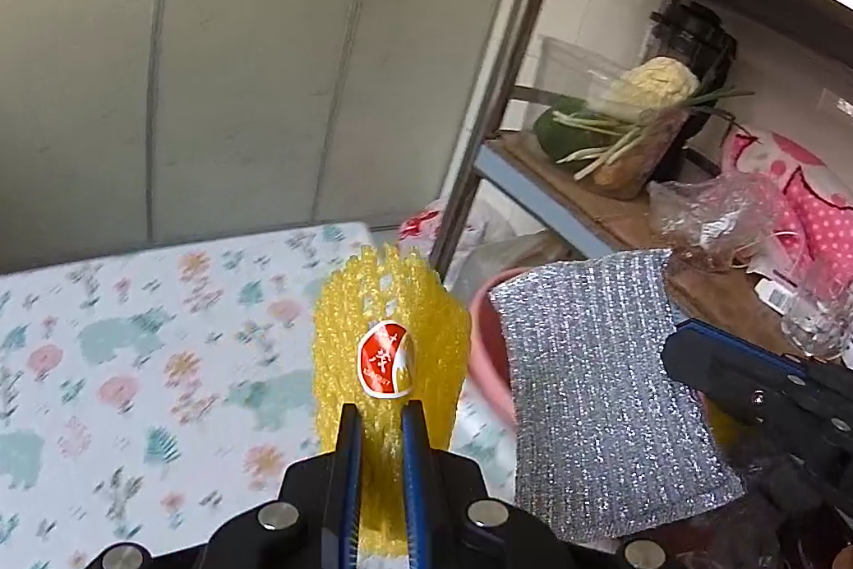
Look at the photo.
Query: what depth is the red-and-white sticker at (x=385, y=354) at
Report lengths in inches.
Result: 4.8 in
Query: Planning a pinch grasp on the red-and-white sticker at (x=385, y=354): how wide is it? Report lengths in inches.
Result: 0.5 in
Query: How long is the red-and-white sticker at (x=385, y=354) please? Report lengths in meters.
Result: 0.019 m
